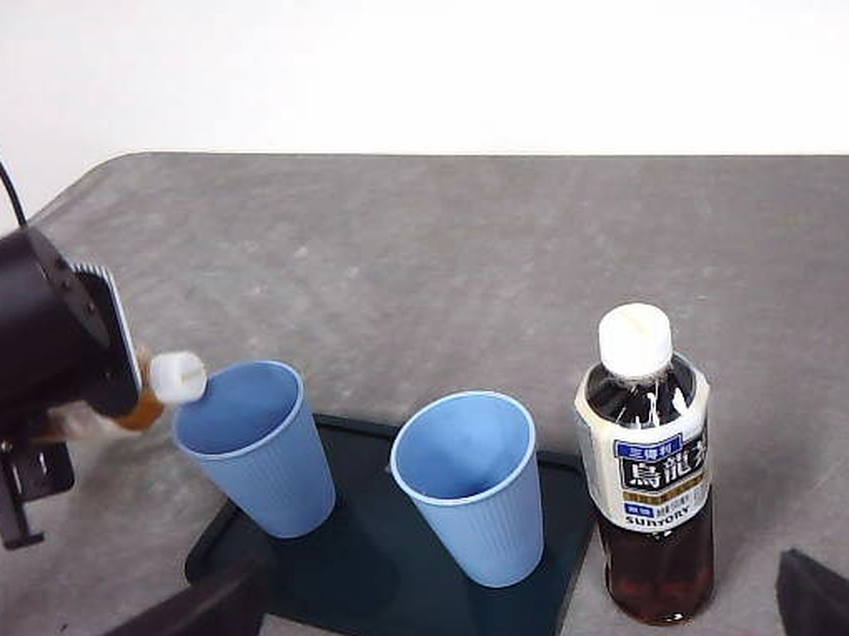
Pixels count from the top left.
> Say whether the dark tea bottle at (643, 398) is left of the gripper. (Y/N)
N
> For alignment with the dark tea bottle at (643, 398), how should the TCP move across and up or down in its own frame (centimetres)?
Right by 5.2 cm and down by 4.6 cm
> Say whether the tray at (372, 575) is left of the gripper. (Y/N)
Y
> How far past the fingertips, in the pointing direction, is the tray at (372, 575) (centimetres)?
Roughly 31.5 cm
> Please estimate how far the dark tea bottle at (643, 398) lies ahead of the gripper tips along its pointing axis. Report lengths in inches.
Roughly 7.8 in
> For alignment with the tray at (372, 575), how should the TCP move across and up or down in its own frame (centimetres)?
Left by 9.8 cm and down by 21.7 cm
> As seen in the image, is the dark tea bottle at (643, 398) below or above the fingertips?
Above
